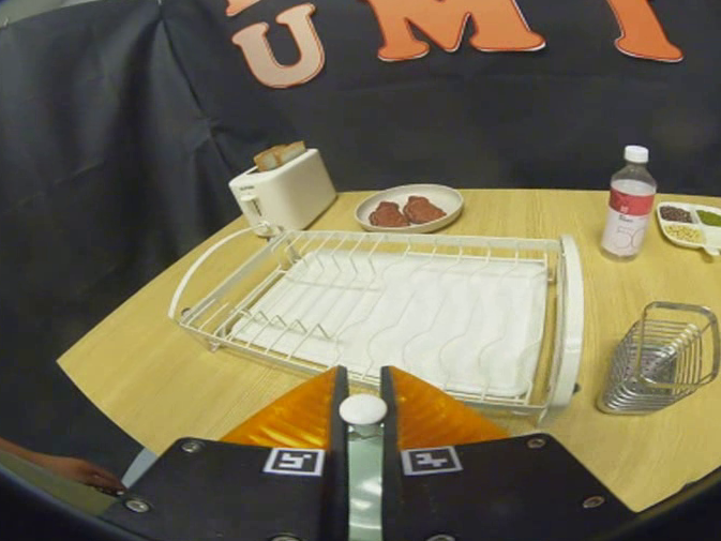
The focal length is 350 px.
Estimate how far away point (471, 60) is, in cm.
53.4
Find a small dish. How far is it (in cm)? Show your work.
Pixel: (446, 198)
Edge pixels: (357, 208), (462, 208)
Span in pixels = 462 − 357 = 105 px
Real span ≈ 19.6 cm
Distance from the camera = focal length × real span / span in pixels = 350 × 19.6 / 105 = 65.3 cm
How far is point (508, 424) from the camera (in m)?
0.239
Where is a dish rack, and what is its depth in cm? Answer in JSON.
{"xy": [446, 305], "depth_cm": 39.2}
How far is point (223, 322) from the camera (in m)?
0.462
